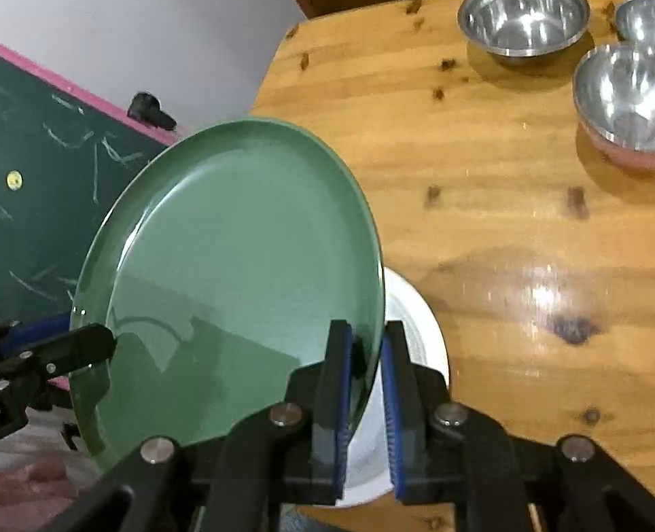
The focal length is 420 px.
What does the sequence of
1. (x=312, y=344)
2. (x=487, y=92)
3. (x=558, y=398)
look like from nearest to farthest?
1. (x=312, y=344)
2. (x=558, y=398)
3. (x=487, y=92)

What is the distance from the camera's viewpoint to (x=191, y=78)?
43.44 inches

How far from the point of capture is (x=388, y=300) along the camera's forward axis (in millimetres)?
356

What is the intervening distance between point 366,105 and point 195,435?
1.371ft

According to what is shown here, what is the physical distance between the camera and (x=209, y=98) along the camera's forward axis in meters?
1.180

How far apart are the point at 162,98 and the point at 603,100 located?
107.5 centimetres

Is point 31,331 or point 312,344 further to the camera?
point 31,331

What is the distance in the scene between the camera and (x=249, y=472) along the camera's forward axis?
0.215 ft

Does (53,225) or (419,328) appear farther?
(53,225)

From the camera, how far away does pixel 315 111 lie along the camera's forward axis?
503mm

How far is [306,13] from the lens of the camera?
1538 millimetres

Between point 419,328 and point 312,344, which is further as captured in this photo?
point 419,328

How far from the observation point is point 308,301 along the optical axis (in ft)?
0.476

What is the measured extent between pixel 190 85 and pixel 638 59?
3.773 feet

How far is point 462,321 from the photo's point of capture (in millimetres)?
332

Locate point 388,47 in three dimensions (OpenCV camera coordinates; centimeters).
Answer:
(7.7, -28.6, 48.8)

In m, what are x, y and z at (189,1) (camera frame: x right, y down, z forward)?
(-0.442, -0.786, 1.026)

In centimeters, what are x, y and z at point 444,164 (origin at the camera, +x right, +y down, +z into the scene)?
(11.5, -10.0, 39.0)

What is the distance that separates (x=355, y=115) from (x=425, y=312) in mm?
261

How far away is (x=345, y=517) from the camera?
12.51 inches

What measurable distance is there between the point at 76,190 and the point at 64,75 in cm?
37.7

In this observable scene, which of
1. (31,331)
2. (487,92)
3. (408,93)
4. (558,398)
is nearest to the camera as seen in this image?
(31,331)

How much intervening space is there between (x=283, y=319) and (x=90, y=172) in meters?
0.671
